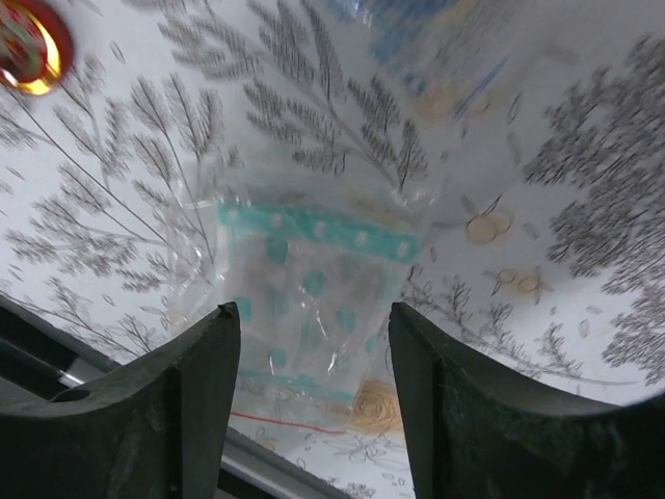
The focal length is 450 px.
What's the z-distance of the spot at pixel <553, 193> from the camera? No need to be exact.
~14 cm
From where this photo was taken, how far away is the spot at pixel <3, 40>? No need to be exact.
~12 cm
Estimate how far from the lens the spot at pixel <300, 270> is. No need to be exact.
~16 cm
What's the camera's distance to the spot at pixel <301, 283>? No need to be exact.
~16 cm
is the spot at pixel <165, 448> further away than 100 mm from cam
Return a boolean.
false
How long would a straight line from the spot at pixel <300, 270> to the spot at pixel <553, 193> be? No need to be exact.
~9 cm
